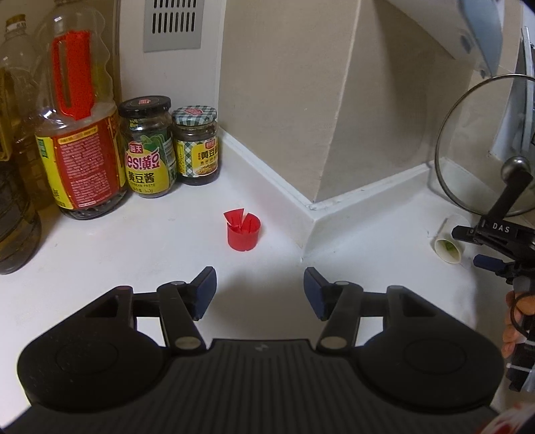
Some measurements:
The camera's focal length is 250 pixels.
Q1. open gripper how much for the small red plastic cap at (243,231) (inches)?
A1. 1.4 inches

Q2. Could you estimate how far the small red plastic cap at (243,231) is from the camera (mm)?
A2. 268 millimetres

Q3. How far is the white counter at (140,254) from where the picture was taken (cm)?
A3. 23.7 centimetres

